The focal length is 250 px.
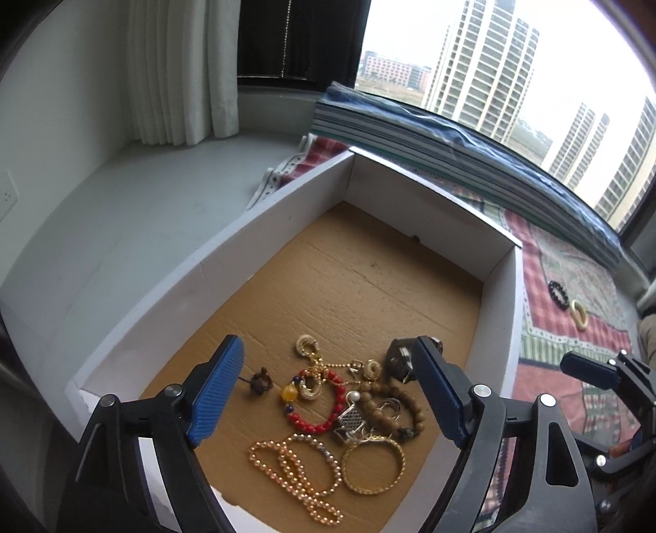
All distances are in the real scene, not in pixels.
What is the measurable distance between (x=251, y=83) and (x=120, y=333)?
0.767 m

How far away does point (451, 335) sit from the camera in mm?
302

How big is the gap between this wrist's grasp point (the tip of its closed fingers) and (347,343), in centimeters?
15.9

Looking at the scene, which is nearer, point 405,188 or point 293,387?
point 293,387

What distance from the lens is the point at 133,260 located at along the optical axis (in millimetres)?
315

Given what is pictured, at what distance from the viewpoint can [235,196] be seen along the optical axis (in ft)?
1.414

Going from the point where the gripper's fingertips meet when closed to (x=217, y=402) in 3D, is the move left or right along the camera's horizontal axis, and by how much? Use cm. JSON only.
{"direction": "left", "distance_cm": 3.9}

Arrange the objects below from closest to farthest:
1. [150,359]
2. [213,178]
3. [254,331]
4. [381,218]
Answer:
[150,359], [254,331], [381,218], [213,178]

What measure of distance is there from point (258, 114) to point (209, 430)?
710 mm

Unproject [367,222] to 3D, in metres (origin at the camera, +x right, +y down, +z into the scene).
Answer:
(0.070, -0.081, 0.411)

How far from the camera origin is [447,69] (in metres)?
0.469

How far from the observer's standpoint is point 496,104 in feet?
1.578

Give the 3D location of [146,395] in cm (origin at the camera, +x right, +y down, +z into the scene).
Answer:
(-19.7, 13.5, 20.1)

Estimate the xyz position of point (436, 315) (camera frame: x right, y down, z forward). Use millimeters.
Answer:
(151, 60, 319)

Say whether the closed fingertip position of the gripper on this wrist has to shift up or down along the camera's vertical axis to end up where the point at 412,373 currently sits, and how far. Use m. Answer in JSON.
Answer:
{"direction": "down", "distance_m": 0.069}

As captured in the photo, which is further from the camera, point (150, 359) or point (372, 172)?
point (372, 172)

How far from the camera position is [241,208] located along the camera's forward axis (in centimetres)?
41.2

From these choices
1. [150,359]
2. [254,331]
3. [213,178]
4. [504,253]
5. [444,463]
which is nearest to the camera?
[444,463]

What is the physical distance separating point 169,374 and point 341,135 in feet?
1.928

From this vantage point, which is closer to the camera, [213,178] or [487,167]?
[213,178]

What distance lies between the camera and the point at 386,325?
300mm

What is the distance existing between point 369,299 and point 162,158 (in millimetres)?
604

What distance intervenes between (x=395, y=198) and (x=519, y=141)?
57.4cm

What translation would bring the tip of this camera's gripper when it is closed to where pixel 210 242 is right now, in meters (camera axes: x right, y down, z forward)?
(-0.107, -0.062, 0.087)

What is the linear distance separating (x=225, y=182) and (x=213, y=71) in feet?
1.041

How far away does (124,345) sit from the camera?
0.155 meters

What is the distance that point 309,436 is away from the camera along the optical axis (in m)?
0.208
